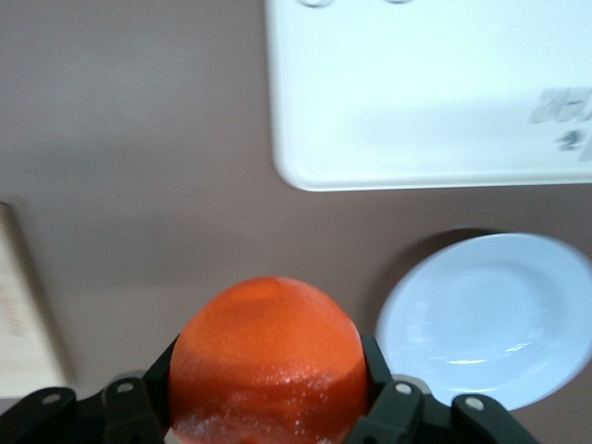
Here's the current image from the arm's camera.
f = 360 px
[INFO] lens-to-orange located at (268, 357) distance (inches): 4
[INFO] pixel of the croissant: Not in view
